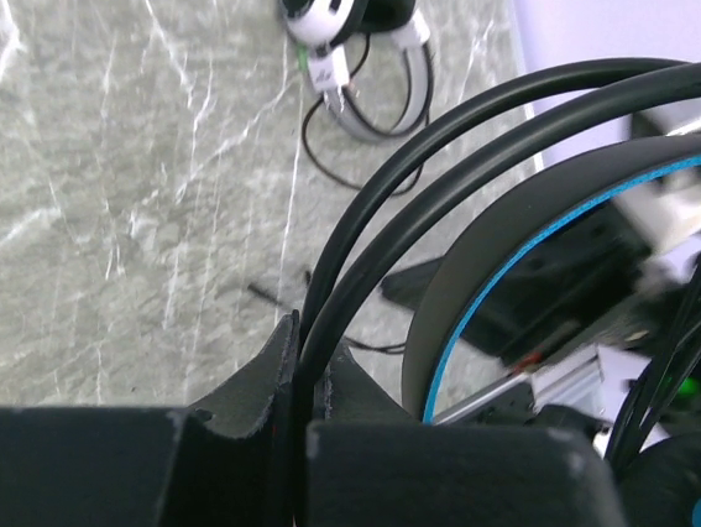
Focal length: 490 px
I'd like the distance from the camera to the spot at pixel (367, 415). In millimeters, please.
77
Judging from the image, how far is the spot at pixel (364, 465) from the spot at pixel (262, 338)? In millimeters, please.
448
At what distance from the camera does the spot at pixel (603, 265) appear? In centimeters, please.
24.1
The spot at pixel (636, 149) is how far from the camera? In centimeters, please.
11.4
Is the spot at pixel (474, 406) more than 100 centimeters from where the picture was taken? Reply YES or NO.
NO
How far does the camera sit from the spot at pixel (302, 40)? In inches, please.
18.8
